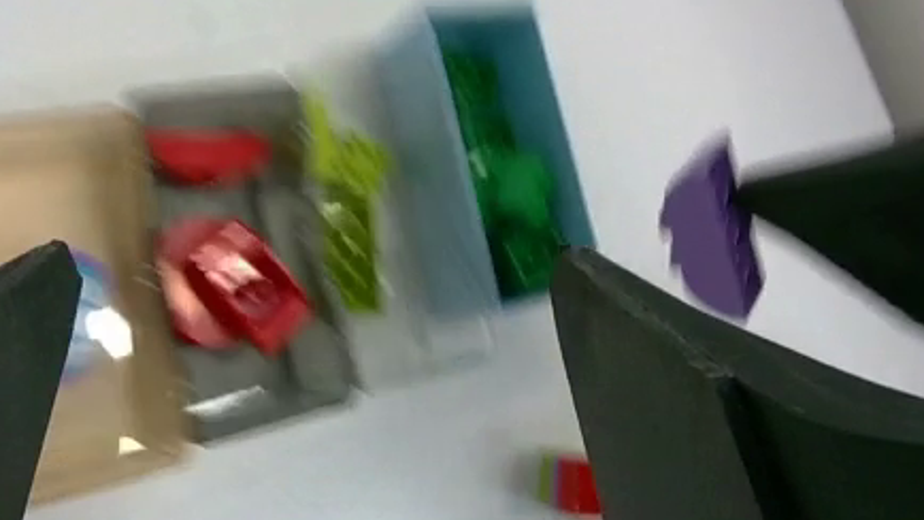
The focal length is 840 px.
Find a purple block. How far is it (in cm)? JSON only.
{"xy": [703, 218], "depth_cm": 30.1}
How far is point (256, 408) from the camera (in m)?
0.42
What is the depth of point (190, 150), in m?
0.41
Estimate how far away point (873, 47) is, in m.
0.70
